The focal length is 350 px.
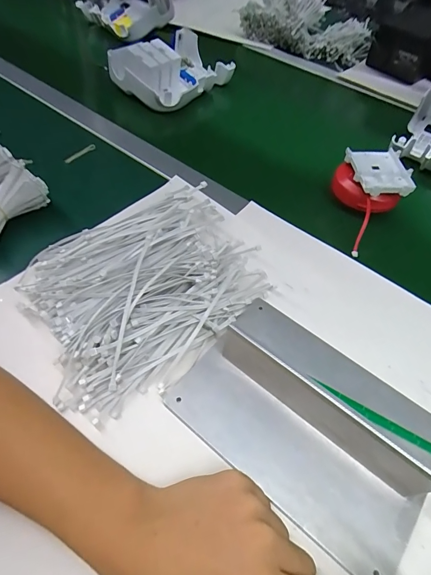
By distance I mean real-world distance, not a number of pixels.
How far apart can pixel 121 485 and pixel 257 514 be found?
91 millimetres

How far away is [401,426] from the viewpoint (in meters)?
0.29

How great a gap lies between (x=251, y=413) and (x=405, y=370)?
0.524ft

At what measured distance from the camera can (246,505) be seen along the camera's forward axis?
8.76 inches

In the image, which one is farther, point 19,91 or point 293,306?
point 19,91

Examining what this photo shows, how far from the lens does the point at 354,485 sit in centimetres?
26.5

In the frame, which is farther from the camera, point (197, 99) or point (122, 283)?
point (197, 99)

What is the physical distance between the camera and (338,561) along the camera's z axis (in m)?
0.24

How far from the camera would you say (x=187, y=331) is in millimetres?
331

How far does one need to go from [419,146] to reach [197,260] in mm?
417

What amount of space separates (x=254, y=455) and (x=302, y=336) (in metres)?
0.12

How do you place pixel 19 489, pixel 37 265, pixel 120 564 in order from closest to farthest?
pixel 120 564 < pixel 19 489 < pixel 37 265

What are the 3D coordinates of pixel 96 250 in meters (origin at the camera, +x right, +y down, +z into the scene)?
(-0.124, -0.039, 0.365)

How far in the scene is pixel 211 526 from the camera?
21.3 centimetres

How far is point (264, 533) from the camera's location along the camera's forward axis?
0.21 meters

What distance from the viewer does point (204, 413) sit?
0.29 meters

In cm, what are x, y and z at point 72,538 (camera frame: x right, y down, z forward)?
(-8.9, 15.6, 21.7)

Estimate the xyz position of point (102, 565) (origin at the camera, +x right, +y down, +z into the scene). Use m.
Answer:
(-0.069, 0.170, 0.213)

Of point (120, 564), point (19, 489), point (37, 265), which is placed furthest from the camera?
point (37, 265)

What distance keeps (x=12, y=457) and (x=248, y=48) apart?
2.656 feet

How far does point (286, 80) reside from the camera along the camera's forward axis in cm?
92.7

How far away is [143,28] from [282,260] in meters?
0.64

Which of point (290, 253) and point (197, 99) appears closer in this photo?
point (290, 253)
